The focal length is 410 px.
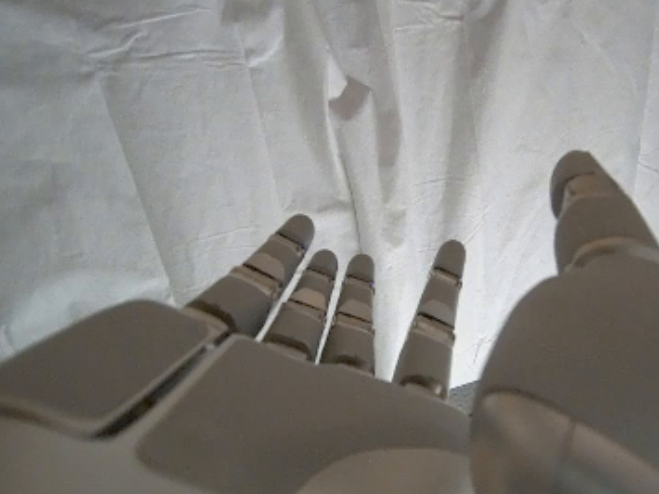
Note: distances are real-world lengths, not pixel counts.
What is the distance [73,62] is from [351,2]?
358 mm

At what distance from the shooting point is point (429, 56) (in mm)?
672

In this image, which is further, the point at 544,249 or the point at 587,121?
the point at 544,249

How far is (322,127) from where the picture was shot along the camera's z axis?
2.150 ft

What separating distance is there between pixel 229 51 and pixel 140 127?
0.151 m

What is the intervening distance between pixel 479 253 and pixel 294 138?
0.410m

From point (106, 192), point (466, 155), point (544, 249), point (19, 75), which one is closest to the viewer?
point (19, 75)

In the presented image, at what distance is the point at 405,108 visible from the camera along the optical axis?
0.684 metres

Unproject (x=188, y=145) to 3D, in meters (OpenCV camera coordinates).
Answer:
(-0.186, -0.128, 0.633)

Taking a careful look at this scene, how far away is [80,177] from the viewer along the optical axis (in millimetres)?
630

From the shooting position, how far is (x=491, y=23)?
656mm

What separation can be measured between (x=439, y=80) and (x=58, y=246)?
1.994ft

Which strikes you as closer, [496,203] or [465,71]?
[465,71]

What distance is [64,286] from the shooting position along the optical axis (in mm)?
671

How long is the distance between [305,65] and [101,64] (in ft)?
0.813

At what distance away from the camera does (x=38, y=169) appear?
61.9 centimetres

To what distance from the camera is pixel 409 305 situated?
77.4 centimetres

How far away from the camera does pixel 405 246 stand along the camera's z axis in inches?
28.46

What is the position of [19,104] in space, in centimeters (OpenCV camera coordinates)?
(-35.9, -15.5, 59.0)

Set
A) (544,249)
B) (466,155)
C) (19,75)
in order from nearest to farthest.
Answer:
(19,75) < (466,155) < (544,249)

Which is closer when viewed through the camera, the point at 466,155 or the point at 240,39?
the point at 240,39

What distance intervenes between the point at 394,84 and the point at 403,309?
37.0 centimetres

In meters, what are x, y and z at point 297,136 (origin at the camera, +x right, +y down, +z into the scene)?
(-0.041, -0.157, 0.670)
